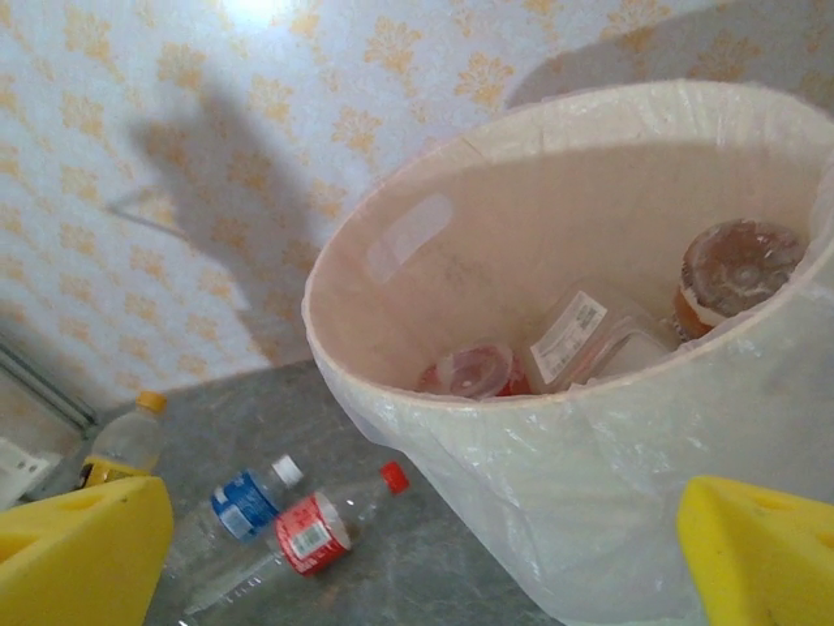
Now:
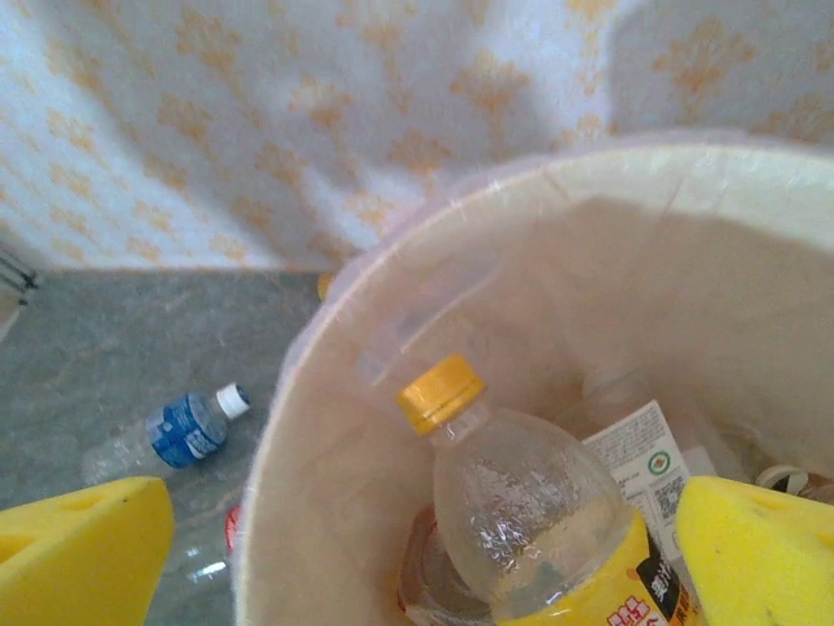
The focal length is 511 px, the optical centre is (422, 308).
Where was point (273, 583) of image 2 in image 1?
[317, 328]
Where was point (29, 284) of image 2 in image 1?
[90, 423]
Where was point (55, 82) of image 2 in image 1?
[141, 223]
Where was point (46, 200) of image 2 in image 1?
[117, 330]
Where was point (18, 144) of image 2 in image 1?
[105, 281]
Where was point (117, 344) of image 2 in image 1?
[170, 443]
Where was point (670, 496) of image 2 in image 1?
[585, 322]
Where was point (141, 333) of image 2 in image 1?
[190, 430]
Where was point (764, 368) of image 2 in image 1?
[639, 252]
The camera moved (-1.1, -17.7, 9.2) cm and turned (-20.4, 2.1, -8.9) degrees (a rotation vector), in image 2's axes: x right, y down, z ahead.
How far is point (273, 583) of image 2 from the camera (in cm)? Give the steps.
Same point in image 1: (317, 328)
Lens distortion: small
With the camera's turn undone = (317, 328) rotated by (20.4, -2.1, 8.9) degrees = (303, 121)
Disparity in y = 121 − 583 = -462 px
Pixels from centre = 121 − 308 = -187 px
Depth = (focal length × move down − pixels from centre × move ahead) ÷ disparity = (511 × (-17.7) − (-187) × 9.2) ÷ (-462) = (-9044.7 − (-1720.4)) ÷ (-462) = -7324.3 ÷ (-462) = 15.9 cm
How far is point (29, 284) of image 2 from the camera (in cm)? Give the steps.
Same point in image 1: (90, 423)
Lens distortion: small
With the camera's turn undone = (90, 423) rotated by (20.4, -2.1, 8.9) degrees = (62, 184)
Disparity in y = 184 − 284 = -100 px
Pixels from centre = 184 − 308 = -124 px
Depth = (focal length × move down − pixels from centre × move ahead) ÷ disparity = (511 × (-17.7) − (-124) × 9.2) ÷ (-100) = (-9044.7 − (-1140.8)) ÷ (-100) = -7903.9 ÷ (-100) = 79.0 cm
